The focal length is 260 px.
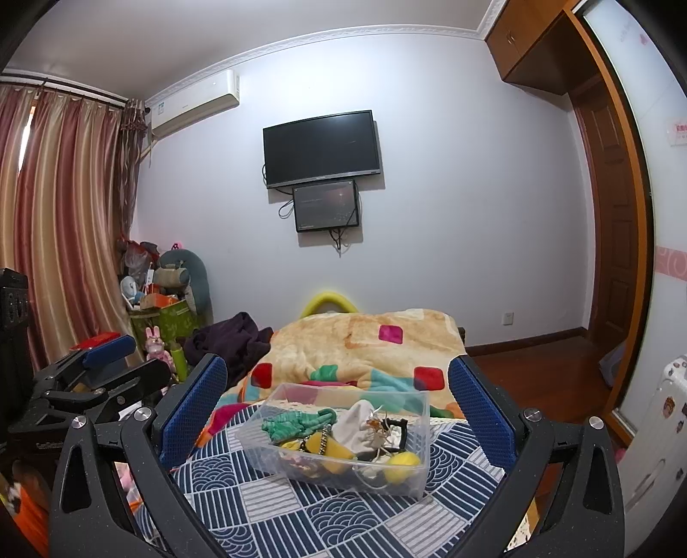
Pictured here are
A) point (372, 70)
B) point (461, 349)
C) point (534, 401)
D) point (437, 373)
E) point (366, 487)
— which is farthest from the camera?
point (372, 70)

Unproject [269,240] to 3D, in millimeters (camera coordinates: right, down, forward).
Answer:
(-443, -304, 1725)

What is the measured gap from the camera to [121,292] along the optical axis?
4.950ft

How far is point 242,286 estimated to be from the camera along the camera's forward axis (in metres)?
1.819

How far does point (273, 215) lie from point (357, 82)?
111.2 centimetres

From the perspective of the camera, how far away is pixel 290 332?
99.3 centimetres

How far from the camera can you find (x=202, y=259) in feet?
5.970

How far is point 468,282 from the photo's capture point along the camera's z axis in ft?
5.244

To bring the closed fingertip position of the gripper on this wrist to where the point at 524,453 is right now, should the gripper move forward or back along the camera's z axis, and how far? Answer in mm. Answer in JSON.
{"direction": "back", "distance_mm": 77}

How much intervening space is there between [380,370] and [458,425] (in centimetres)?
35.9

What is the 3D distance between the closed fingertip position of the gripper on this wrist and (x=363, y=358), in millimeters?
678

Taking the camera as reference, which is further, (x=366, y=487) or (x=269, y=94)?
(x=269, y=94)

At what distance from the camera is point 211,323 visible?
1.889 meters

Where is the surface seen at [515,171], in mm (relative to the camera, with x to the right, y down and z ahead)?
(1226, -783, 1388)

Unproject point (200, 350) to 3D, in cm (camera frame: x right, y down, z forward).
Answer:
(-55.5, 26.5, 97.2)

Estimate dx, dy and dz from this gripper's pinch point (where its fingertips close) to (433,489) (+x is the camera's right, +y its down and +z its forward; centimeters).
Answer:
(12.6, 23.1, 12.5)

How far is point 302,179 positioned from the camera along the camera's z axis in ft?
5.078

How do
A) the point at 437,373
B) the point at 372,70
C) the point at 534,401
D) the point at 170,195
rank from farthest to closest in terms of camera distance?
the point at 170,195, the point at 372,70, the point at 534,401, the point at 437,373

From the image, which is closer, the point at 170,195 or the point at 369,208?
the point at 369,208

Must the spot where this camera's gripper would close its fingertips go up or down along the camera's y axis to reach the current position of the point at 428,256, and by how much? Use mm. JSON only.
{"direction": "up", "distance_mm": 223}

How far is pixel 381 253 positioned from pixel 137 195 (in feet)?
7.120

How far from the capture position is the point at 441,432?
0.353m

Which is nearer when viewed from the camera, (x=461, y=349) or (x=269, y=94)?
(x=461, y=349)

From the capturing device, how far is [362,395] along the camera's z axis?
40.9 cm

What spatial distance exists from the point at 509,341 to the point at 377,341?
1410 mm

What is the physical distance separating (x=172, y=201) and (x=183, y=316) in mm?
940

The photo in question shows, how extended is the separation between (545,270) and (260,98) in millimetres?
2413
